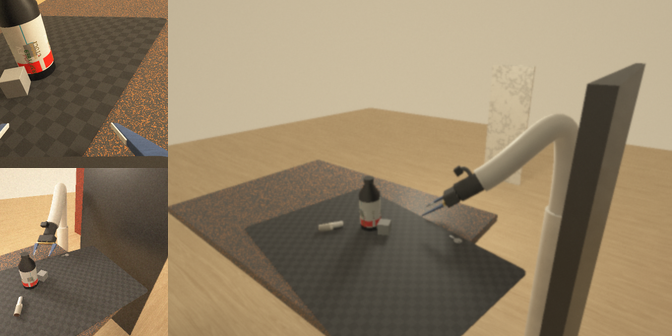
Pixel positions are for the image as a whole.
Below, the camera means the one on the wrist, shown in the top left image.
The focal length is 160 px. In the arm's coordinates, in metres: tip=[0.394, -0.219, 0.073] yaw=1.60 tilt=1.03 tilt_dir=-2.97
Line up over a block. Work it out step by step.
Block: at (14, 82)
Going straight down, the gripper lands at: (67, 145)
Error right in the picture ≈ -0.067 m
Error up in the picture ≈ 0.090 m
Picture right, in the arm's axes = (cos(yaw), sin(yaw)) = (cos(1.60), sin(1.60)) = (-0.029, 1.000)
Picture up, in the arm's axes = (-sin(yaw), cos(yaw)) = (-1.000, -0.029)
Move = error right · picture right + error up · picture up = -0.067 · (-0.029, 1.000) + 0.090 · (-1.000, -0.029) = (-0.088, -0.070) m
Goal = tip + move = (0.394, -0.219) + (-0.088, -0.070) = (0.306, -0.289) m
Distance to move = √((-0.088)² + (-0.070)²) = 0.112 m
Lined up before moving (within 0.02 m)? 0.112 ≥ 0.02, so no
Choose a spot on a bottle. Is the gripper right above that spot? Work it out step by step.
Bottle: at (25, 33)
Going straight down, the gripper lands at: (67, 145)
Error right in the picture ≈ -0.038 m
Error up in the picture ≈ 0.125 m
Picture right, in the arm's axes = (cos(yaw), sin(yaw)) = (cos(1.60), sin(1.60)) = (-0.029, 1.000)
Picture up, in the arm's axes = (-sin(yaw), cos(yaw)) = (-1.000, -0.029)
Move = error right · picture right + error up · picture up = -0.038 · (-0.029, 1.000) + 0.125 · (-1.000, -0.029) = (-0.124, -0.042) m
Goal = tip + move = (0.394, -0.219) + (-0.124, -0.042) = (0.270, -0.261) m
Distance to move = √((-0.124)² + (-0.042)²) = 0.131 m
Lined up (within 0.02 m)? 0.131 ≥ 0.02, so no
